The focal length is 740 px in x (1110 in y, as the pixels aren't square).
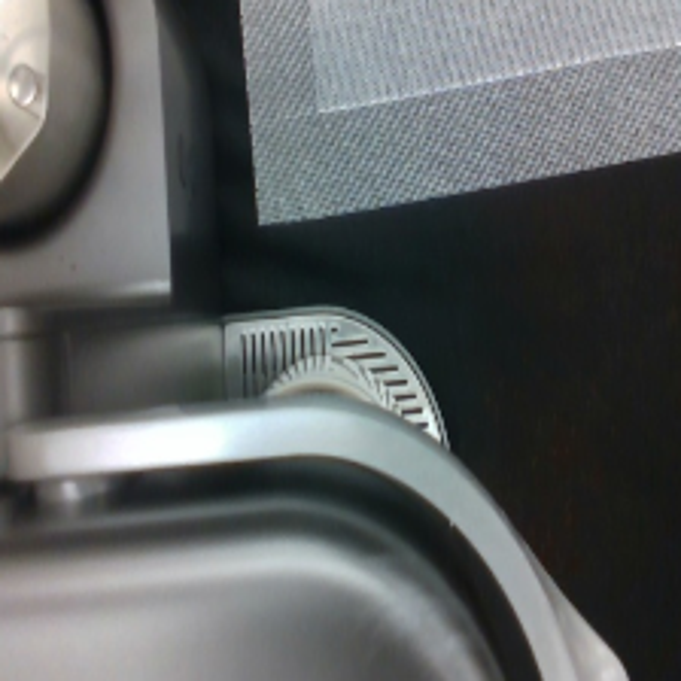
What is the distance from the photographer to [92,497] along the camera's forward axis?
164 mm

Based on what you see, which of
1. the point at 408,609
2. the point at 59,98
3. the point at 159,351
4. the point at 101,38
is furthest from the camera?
the point at 159,351

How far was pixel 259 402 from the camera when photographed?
0.161 metres

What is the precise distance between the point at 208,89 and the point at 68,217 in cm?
14.4

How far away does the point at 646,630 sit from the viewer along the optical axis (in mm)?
453

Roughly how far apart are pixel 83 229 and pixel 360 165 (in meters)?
0.182

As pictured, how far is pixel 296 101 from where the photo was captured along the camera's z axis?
450 mm

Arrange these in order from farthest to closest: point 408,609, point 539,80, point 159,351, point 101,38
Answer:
point 539,80, point 159,351, point 101,38, point 408,609

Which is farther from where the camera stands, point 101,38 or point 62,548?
point 101,38

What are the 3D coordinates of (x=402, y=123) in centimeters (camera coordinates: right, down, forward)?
(3.1, -8.8, 45.0)

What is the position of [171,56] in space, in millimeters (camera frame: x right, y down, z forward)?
(-81, -86, 339)

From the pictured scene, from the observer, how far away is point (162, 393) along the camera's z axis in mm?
414

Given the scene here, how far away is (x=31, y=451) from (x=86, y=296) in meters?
0.164

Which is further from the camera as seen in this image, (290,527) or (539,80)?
(539,80)

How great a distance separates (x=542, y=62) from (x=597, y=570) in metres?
0.206

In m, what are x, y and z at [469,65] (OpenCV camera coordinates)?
(0.071, -0.110, 0.449)

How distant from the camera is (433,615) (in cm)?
14.3

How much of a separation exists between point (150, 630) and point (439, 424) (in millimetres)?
299

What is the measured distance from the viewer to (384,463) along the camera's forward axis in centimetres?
15.8

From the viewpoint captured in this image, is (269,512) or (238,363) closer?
(269,512)

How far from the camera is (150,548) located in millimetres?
146

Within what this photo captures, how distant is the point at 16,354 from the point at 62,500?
3.7cm

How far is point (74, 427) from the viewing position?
0.162 metres
